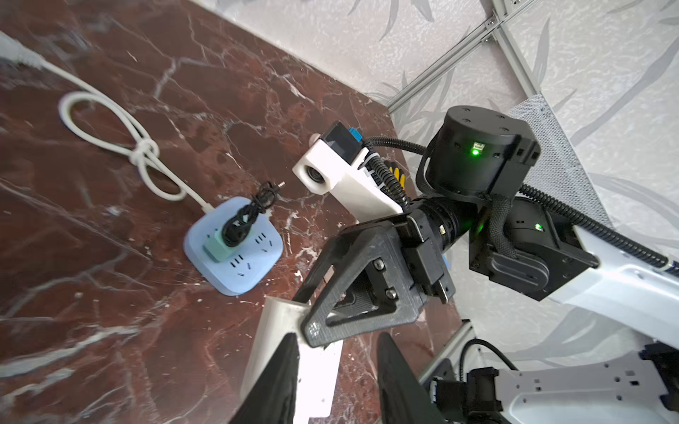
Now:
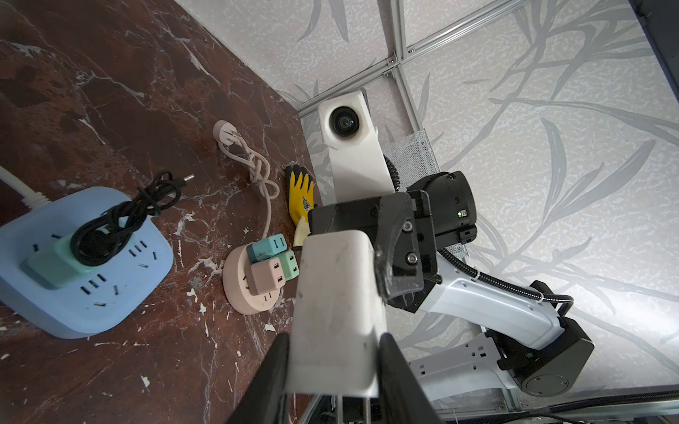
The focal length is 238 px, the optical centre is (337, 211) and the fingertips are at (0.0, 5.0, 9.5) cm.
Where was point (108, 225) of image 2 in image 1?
[238, 220]
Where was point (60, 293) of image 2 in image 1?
[220, 265]
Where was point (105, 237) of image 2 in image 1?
[237, 228]
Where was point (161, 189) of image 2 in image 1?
[264, 194]
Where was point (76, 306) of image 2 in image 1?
[229, 274]
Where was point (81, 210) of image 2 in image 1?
[228, 212]
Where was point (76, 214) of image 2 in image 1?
[225, 215]
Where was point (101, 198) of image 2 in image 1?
[238, 203]
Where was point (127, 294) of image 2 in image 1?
[255, 269]
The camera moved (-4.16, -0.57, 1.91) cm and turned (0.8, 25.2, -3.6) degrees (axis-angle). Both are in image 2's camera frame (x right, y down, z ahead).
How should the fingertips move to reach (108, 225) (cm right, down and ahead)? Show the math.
In image 1: (238, 220)
Lens distortion: small
With the camera's turn undone = (238, 220) rotated by (-0.8, -25.2, 3.6) degrees = (74, 215)
Shift in x = 74 - 108 = -34 px
Pixels from centre = 74 - 337 = -263 px
Depth = (focal length * move right - pixels from centre * move ahead) / shift = (238 * (-4.16) - (-263) * 1.91) / (-34) = (-990.08 - (-502.33)) / (-34) = -487.75 / (-34) = 14.3 cm
Right of the camera = (x - centre x) * depth / focal length = (108 - 337) * 14.3 / 238 = -13.8 cm
Down from the camera = (y - centre y) * depth / focal length = (225 - 211) * 14.3 / 238 = 0.8 cm
Offset = (right, down, depth) - fingertips = (-13.8, 0.8, 14.3) - (0.0, 5.0, 9.5) = (-13.8, -4.2, 4.8) cm
Between the fingers? no
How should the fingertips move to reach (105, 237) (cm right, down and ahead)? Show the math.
In image 1: (237, 228)
Lens distortion: small
With the camera's turn undone = (237, 228) rotated by (-0.8, -25.2, 3.6) degrees = (71, 226)
Shift in x = 71 - 105 = -34 px
Pixels from centre = 71 - 337 = -266 px
Depth = (focal length * move right - pixels from centre * move ahead) / shift = (238 * (-4.16) - (-266) * 1.91) / (-34) = (-990.08 - (-508.06)) / (-34) = -482.02 / (-34) = 14.2 cm
Right of the camera = (x - centre x) * depth / focal length = (105 - 337) * 14.2 / 238 = -13.8 cm
Down from the camera = (y - centre y) * depth / focal length = (237 - 211) * 14.2 / 238 = 1.6 cm
Offset = (right, down, depth) - fingertips = (-13.8, 1.6, 14.2) - (0.0, 5.0, 9.5) = (-13.8, -3.4, 4.7) cm
Between the fingers? no
